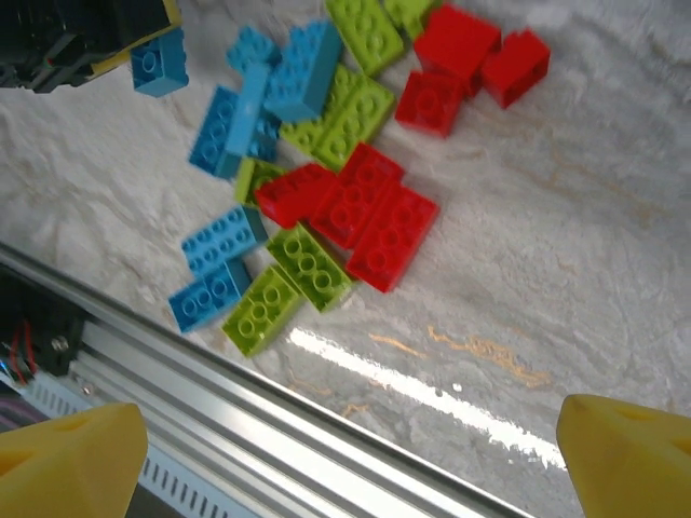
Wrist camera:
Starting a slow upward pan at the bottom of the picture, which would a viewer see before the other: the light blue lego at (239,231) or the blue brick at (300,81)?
the light blue lego
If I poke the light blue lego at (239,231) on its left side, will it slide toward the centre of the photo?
yes
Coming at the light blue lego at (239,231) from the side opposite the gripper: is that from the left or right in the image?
left
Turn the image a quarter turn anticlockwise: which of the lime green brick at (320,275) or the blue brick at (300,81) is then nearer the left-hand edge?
the blue brick
